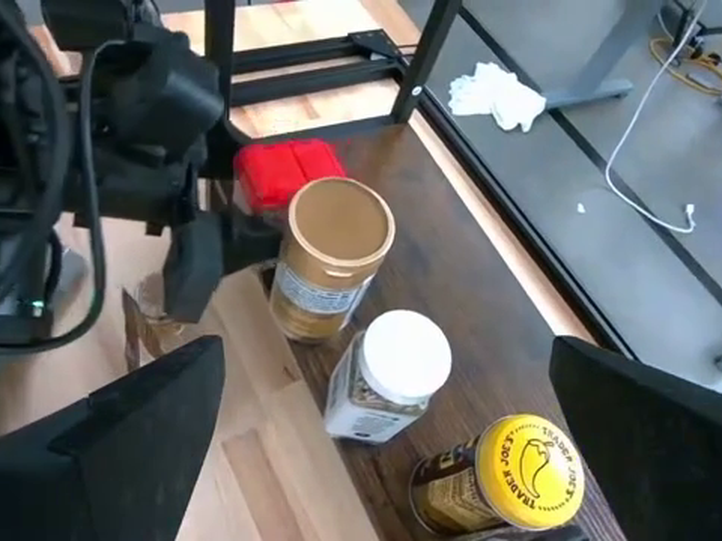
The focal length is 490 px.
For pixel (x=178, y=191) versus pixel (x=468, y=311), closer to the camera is pixel (x=178, y=191).
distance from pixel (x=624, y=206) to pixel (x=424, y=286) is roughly 1.89 m
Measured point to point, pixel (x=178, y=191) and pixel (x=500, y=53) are 2.37 m apart.
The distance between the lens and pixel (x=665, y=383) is 0.08 m.
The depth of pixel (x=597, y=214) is 1.90 m.
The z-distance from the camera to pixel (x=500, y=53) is 2.30 m.
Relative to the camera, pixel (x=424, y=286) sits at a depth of 0.39 m.
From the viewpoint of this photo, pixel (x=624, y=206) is 1.97 m away.
